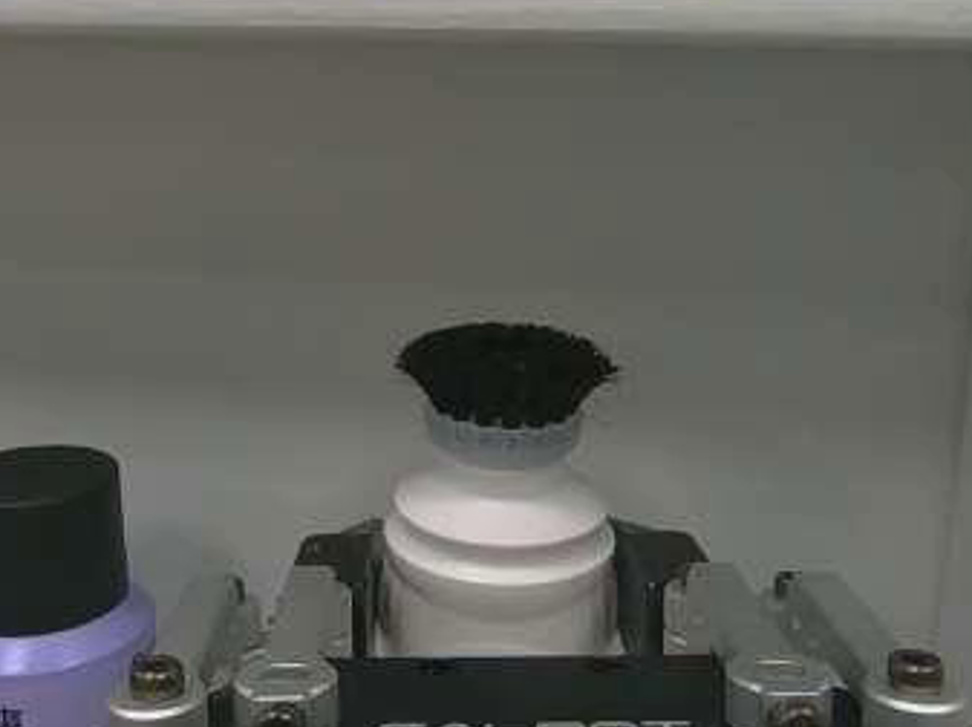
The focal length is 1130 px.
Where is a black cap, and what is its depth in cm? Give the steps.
Position in the image: (33, 512)
Edge pixels: (27, 447), (40, 631)
Apparent size = √((40 - 27)² + (631 - 447)²) = 184 px
Physical size ≈ 3.6 cm
Distance from the camera = focal length × physical size / apparent size = 1130 × 3.6 / 184 = 22.1 cm
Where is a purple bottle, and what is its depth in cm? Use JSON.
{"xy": [44, 621], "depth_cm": 21.2}
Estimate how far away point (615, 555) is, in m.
0.20
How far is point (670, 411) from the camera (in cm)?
25.1
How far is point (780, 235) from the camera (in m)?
0.24
